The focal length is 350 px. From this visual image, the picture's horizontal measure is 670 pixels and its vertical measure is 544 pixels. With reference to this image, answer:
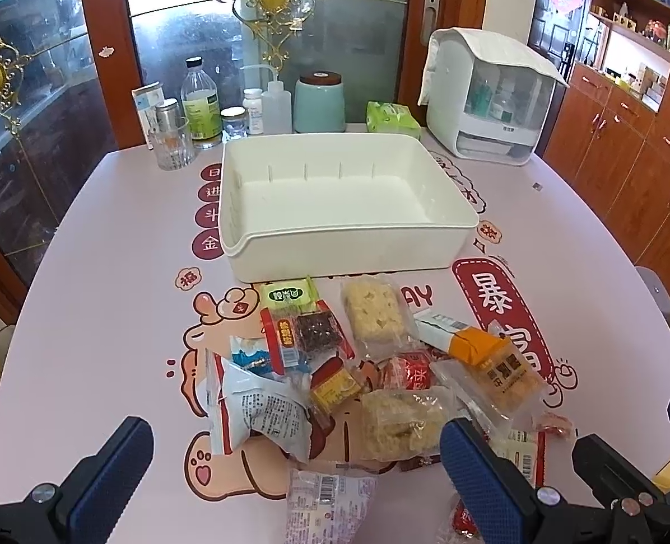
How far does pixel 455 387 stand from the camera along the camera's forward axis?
305mm

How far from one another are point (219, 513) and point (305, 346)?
0.18 m

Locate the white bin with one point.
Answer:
(344, 223)

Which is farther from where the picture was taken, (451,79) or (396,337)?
(451,79)

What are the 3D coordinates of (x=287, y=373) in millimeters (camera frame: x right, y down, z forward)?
(-44, 95, 313)

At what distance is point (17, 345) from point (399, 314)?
1.670ft

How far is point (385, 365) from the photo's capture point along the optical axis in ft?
1.11

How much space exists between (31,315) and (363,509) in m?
0.50

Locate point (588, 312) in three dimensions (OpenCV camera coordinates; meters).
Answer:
(0.419, 0.045, 0.451)

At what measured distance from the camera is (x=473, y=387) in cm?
29.9

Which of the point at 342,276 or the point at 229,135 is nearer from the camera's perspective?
the point at 342,276

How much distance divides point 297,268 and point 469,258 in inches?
10.26

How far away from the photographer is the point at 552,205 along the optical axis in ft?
2.15

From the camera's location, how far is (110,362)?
32.3 centimetres

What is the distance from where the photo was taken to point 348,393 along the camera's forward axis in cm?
31.3

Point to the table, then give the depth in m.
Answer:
(98,291), 0.391 m

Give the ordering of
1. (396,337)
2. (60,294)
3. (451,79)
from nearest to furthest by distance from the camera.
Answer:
(396,337)
(60,294)
(451,79)

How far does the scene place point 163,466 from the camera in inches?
10.09

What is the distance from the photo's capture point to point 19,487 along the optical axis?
19.6cm

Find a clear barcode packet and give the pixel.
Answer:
(326, 510)
